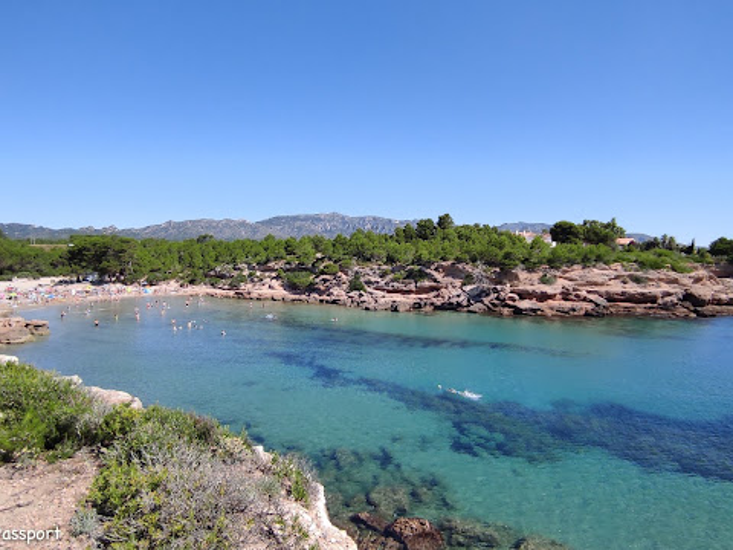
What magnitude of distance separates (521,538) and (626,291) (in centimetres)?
4253

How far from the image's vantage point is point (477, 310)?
46.5 m

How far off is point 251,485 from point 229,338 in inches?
1049

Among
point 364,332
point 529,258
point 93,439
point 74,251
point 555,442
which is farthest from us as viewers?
point 74,251

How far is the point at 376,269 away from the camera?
183 ft

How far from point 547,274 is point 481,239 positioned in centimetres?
1258

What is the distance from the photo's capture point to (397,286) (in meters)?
51.4

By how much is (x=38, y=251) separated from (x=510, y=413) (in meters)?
79.6

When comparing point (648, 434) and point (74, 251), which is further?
point (74, 251)

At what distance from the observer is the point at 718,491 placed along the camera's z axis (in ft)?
41.0

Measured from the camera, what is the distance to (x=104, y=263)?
2403 inches

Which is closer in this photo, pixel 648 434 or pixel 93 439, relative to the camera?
pixel 93 439

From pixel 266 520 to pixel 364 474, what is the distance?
674 centimetres

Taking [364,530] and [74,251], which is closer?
[364,530]

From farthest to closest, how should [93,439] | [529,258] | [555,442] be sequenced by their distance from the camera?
[529,258] > [555,442] > [93,439]

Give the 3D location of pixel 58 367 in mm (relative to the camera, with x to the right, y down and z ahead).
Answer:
(-16081, 4825, 22724)

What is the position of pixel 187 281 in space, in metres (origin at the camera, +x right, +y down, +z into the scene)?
(-26.41, 1.01, 64.46)

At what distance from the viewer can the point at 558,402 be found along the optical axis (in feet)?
64.0

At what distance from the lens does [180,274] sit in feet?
218

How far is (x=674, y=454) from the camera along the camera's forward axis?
14.7 m

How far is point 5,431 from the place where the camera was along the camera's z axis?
7.41m

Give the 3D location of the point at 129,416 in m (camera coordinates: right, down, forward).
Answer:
(-4.57, 2.71, 8.40)

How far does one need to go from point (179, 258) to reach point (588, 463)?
69.6m
